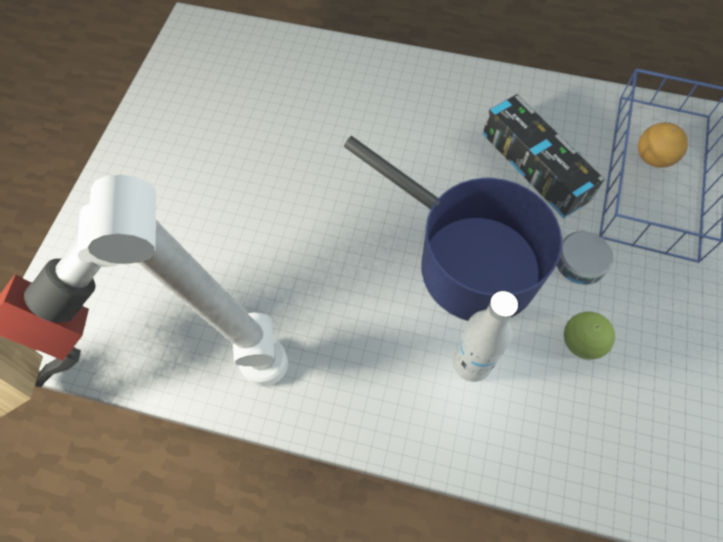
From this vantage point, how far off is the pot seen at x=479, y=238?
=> 100.7 cm
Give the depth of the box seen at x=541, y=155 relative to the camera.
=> 100.2 cm
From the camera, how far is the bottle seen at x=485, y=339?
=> 76.4 cm
